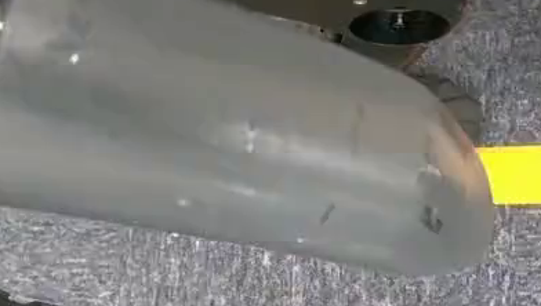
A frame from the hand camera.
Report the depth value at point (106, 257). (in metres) approximately 0.817 m
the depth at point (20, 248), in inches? approximately 34.5 in
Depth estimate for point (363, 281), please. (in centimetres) approximately 67.4 cm
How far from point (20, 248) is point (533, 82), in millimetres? approximately 725 mm
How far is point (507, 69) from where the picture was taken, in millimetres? approximately 652 mm
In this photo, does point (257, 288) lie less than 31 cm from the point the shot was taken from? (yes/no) no
